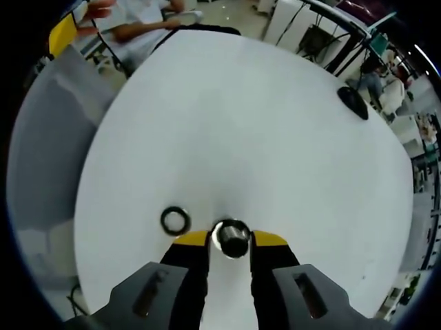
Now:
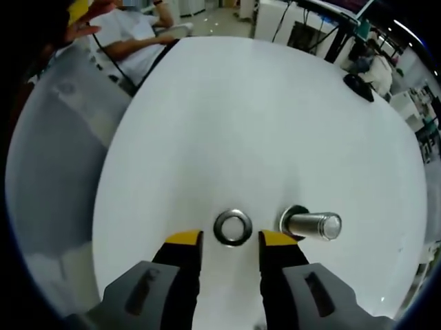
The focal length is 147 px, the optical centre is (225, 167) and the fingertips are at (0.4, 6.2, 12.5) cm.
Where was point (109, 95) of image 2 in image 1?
[99, 87]
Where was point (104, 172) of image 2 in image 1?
[90, 157]
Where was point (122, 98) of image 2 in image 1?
[111, 90]
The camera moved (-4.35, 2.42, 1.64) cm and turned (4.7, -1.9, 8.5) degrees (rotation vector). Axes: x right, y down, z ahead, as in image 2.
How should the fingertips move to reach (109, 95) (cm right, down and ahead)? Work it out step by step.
In image 1: (99, 87)
Lens distortion: large, but it has little effect on this depth
Without the rotation = (99, 87) rotated by (-4.7, 1.9, -8.5) degrees = (102, 122)
Disparity in y = 122 - 95 = 27 px
Pixels from centre = 122 - 167 = -45 px
Depth = (focal length * move down - pixels from centre * move ahead) / disparity = (147 * 2.42 - (-45) * 1.64) / 27 = (355.74 - (-73.8)) / 27 = 429.54 / 27 = 15.9 cm
Right of the camera ~ -18.6 cm
Down from the camera ~ -11.6 cm
From the fingertips = (right, down, depth) - fingertips = (-18.6, -11.6, 15.9) - (0.4, 6.2, 12.5) = (-19.0, -17.8, 3.4) cm
Between the fingers? no
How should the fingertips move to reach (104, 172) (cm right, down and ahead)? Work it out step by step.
In image 1: (90, 157)
Lens distortion: too large to triangulate
Estimated depth ~ 14.1 cm
Right of the camera ~ -15.6 cm
Down from the camera ~ 0.7 cm
From the fingertips = (right, down, depth) - fingertips = (-15.6, 0.7, 14.1) - (0.4, 6.2, 12.5) = (-16.0, -5.5, 1.6) cm
Between the fingers? no
